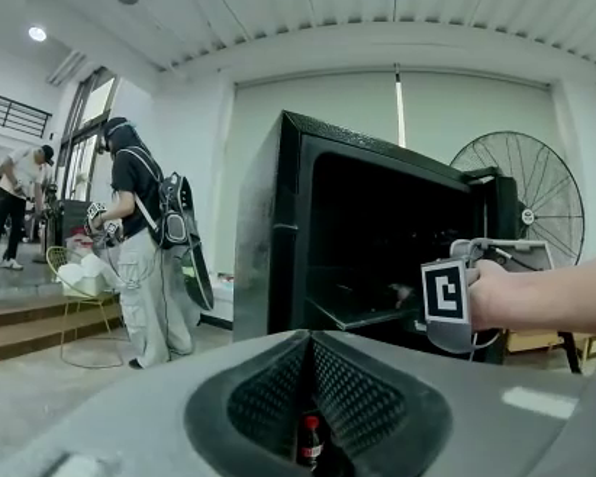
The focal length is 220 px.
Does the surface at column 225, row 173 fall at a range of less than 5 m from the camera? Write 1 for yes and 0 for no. 1
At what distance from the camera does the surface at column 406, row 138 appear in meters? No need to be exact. 1.7 m.
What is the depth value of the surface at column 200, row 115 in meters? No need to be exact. Roughly 2.0 m.
